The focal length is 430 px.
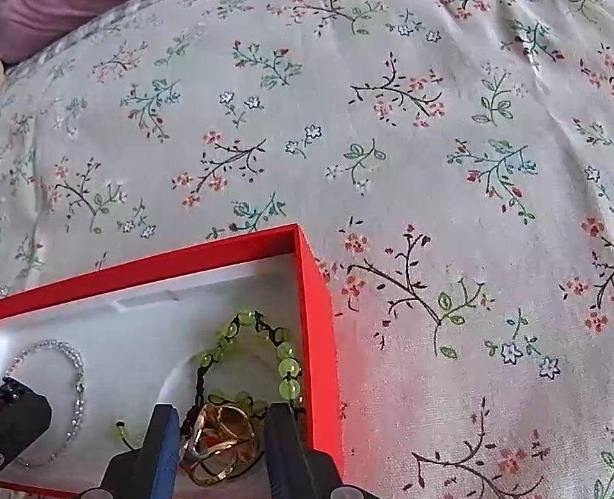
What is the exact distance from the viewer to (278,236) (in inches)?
5.93

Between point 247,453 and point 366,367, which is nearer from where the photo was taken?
point 247,453

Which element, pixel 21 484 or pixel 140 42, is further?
pixel 140 42

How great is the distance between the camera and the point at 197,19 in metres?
0.30

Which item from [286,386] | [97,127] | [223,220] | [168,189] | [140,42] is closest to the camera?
[286,386]

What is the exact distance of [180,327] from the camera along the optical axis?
0.16 m

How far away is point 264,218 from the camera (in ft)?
0.72

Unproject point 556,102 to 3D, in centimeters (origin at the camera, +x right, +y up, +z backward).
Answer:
(14.7, 8.8, -20.7)

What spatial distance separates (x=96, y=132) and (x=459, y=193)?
0.24m

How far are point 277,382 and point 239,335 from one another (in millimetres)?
22

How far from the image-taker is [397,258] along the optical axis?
7.51 inches

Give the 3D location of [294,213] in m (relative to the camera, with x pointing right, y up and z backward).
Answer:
(-0.006, 0.018, -0.218)

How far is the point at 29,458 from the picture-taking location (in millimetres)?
146

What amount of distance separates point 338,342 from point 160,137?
0.593 ft

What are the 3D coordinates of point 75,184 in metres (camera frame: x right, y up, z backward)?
(-0.161, 0.051, -0.270)

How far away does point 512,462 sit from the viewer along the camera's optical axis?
0.13m

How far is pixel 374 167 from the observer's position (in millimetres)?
219

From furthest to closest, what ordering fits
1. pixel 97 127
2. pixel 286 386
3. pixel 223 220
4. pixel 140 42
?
1. pixel 140 42
2. pixel 97 127
3. pixel 223 220
4. pixel 286 386

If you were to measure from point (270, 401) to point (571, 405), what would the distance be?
0.391 ft

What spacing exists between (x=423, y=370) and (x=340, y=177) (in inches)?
4.19

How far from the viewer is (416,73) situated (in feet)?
0.78

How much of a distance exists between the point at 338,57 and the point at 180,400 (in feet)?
0.71

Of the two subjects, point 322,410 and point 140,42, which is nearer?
point 322,410
